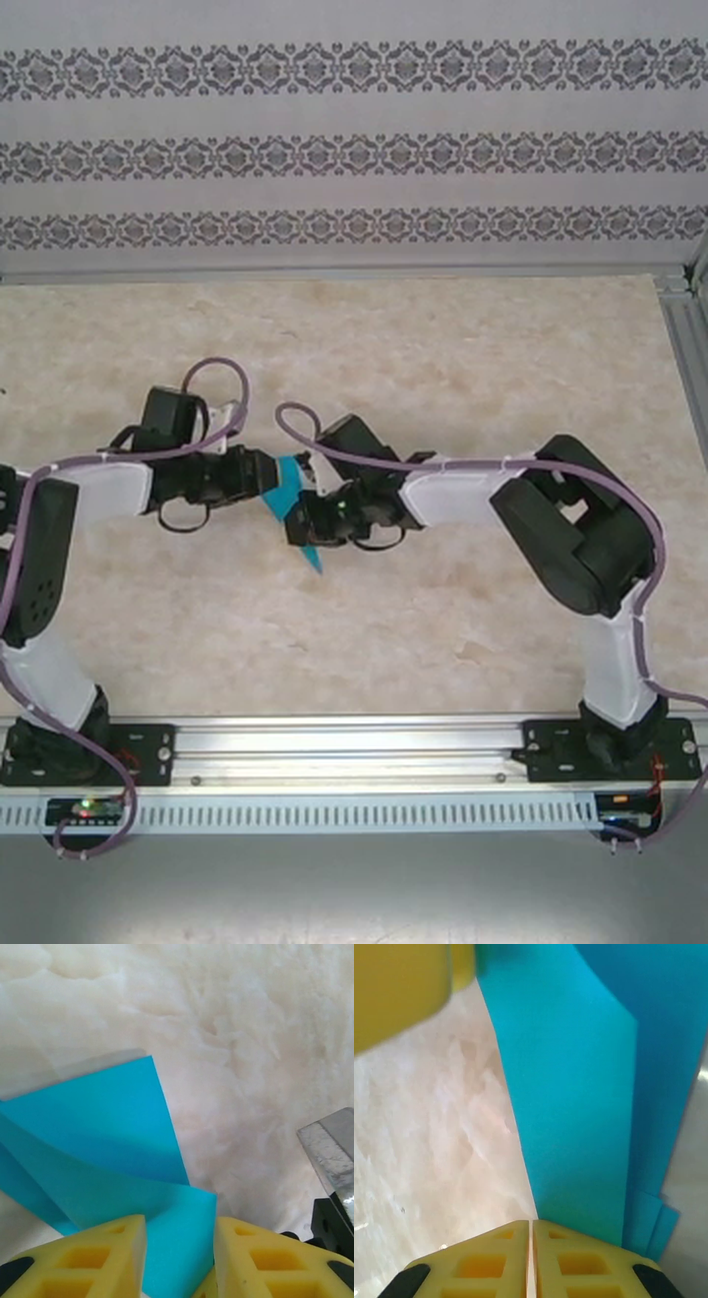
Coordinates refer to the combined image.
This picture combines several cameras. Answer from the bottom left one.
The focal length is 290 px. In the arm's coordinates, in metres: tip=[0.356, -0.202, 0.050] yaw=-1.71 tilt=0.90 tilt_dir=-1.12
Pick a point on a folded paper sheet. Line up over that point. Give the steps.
Folded paper sheet: at (95, 1136)
Where the gripper would land: (166, 1223)
Error right in the picture ≈ -0.012 m
Error up in the picture ≈ 0.030 m
Picture right, in the arm's axes = (cos(yaw), sin(yaw)) = (cos(-1.71), sin(-1.71)) = (-0.139, -0.990)
Picture up, in the arm's axes = (-sin(yaw), cos(yaw)) = (0.990, -0.139)
Move = error right × picture right + error up × picture up = -0.012 × (-0.139, -0.990) + 0.030 × (0.990, -0.139) = (0.031, 0.008) m
Goal = tip + move = (0.356, -0.202) + (0.031, 0.008) = (0.387, -0.194) m
Length of the move = √(0.031² + 0.008²) = 0.032 m
Lined up already (within 0.02 m)? 0.032 ≥ 0.02, so no
